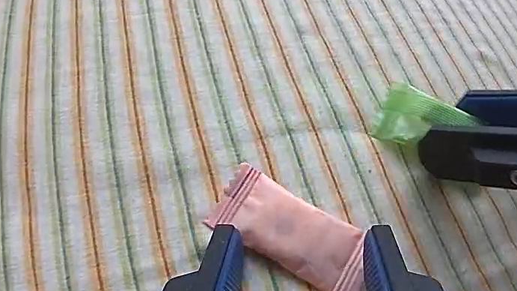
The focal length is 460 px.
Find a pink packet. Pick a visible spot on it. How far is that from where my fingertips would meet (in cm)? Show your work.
Where the fingertips would meet: at (302, 240), depth ~ 13.1 cm
Pink packet: at (280, 225), depth ~ 13.0 cm
Forward = object depth - fingertip depth = 13.0 - 13.1 = -0.1 cm
Right of the fingertips ~ -0.6 cm
Down from the fingertips ~ -0.5 cm
Distance = sqrt(forward**2 + right**2 + down**2) = sqrt((-0.1)**2 + (-0.6)**2 + (-0.5)**2) = 0.8 cm
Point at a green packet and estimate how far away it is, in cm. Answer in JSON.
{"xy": [409, 113], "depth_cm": 15.7}
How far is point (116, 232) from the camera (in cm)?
12.0
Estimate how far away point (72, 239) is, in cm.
11.5
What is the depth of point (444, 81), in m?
0.186
